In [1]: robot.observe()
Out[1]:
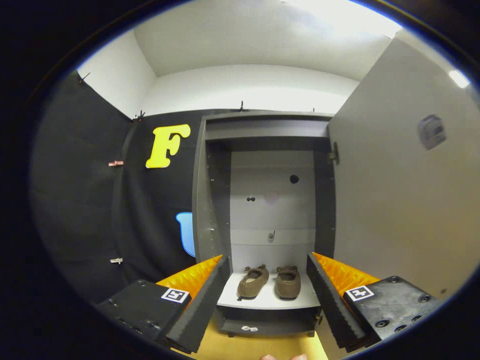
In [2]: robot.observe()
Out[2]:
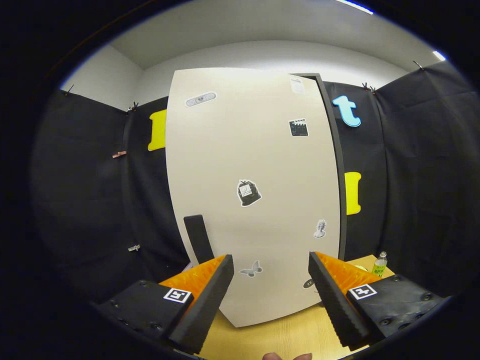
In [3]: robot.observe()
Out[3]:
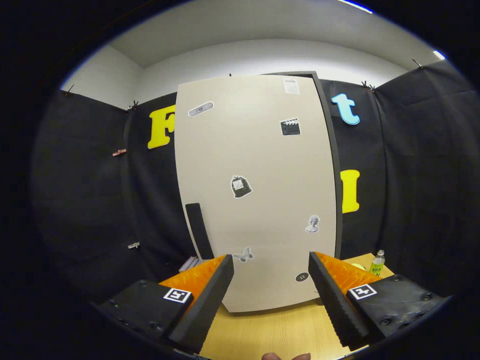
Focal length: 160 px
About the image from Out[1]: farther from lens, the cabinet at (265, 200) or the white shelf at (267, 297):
cabinet
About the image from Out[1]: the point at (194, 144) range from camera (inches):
34
